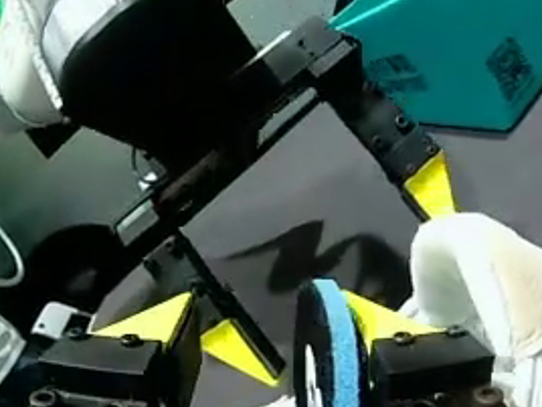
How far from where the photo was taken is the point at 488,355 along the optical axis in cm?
7.7

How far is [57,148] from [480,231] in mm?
2639

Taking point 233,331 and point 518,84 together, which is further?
point 518,84

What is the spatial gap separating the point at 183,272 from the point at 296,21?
257.9 centimetres

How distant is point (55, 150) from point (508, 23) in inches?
100.38

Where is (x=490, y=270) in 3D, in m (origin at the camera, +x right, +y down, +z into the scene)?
(0.051, 0.017, 0.090)

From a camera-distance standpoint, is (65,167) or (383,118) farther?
(65,167)

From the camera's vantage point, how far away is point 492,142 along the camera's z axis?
323mm

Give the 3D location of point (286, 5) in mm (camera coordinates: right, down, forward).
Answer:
(96, -1214, 2442)

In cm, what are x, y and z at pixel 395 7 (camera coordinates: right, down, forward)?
(10.3, -15.7, 31.3)

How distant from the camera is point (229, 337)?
17.1 centimetres

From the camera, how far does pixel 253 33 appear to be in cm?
245.3

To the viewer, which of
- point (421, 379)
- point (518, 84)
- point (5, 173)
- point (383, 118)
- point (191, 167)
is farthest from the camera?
point (5, 173)

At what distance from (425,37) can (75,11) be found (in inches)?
11.20

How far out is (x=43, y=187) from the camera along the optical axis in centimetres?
236.1

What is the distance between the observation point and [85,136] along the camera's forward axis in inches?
93.66

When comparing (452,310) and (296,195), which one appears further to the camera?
(296,195)

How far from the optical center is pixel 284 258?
456 mm

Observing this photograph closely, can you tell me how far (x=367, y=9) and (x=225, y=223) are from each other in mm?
423

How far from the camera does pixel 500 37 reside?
0.964 ft

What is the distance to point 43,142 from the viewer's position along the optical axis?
233.1cm

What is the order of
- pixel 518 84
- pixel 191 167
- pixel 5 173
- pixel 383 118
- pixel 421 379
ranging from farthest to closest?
pixel 5 173, pixel 518 84, pixel 191 167, pixel 383 118, pixel 421 379

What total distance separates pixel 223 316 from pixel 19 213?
2.666m
